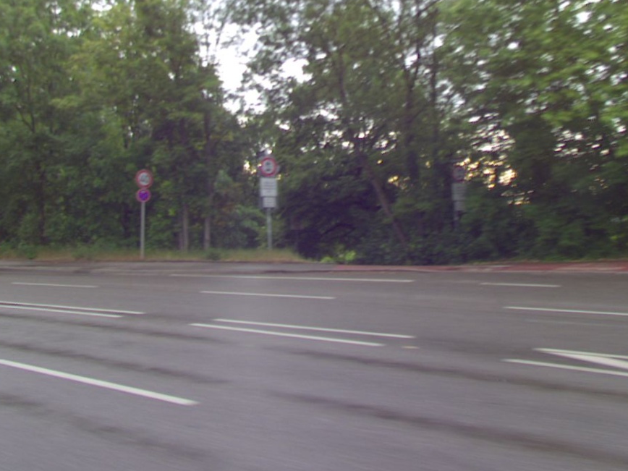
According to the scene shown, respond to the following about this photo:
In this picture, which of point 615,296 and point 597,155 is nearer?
point 615,296

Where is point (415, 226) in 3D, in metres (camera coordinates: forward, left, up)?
(25.38, -3.49, 0.31)

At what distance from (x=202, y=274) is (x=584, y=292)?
9.97 m

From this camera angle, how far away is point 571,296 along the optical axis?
12335 millimetres

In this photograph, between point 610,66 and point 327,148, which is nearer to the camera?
point 610,66

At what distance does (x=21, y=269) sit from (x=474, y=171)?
1507cm

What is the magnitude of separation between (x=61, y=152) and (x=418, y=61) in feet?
48.8

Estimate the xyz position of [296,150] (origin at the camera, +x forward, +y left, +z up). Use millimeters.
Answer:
(32399, 824, 3708)

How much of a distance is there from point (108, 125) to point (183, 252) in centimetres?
604

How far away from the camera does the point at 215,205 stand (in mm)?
26010

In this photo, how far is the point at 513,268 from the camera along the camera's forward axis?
18398 mm

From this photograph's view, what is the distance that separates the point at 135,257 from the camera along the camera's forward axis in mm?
23777

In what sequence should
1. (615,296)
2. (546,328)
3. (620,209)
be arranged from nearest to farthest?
(546,328) < (615,296) < (620,209)

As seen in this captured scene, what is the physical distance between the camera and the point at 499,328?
8985 millimetres

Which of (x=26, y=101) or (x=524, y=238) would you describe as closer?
(x=524, y=238)

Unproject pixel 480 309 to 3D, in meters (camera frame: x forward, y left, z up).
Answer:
(10.96, -2.45, -1.06)

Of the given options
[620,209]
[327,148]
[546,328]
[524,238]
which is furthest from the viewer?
[327,148]

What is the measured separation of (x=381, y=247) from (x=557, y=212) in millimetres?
7137

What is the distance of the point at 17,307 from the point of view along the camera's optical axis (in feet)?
39.4

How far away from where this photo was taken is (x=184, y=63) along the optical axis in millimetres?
25670

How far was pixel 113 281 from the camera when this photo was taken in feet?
58.6

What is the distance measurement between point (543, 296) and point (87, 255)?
16.9 m

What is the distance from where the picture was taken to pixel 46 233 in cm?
2713
